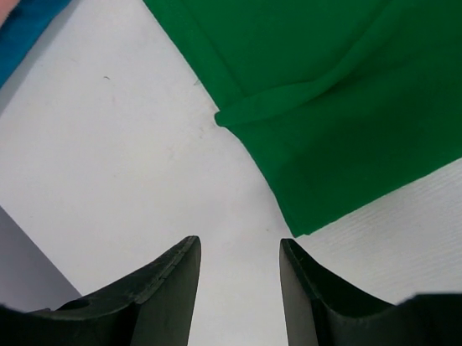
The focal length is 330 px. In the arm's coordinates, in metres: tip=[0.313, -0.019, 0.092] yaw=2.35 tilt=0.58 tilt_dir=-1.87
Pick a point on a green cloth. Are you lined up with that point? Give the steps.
Green cloth: at (350, 98)
Going straight down, the gripper lands at: (277, 191)
Offset right in the image ≈ 0.041 m
Offset up in the image ≈ 0.060 m
Image right, in the arm's axes = (cos(yaw), sin(yaw)) = (cos(2.35), sin(2.35)) = (-0.703, 0.711)
Image up, in the arm's axes = (-sin(yaw), cos(yaw)) = (-0.711, -0.703)
Move = offset right · image right + offset up · image up = 0.041 · (-0.703, 0.711) + 0.060 · (-0.711, -0.703) = (-0.071, -0.013) m
Goal = tip + move = (0.313, -0.019) + (-0.071, -0.013) = (0.242, -0.032) m
Length of the move = √((-0.071)² + (-0.013)²) = 0.072 m
Lined up (within 0.02 m)? 0.072 ≥ 0.02, so no
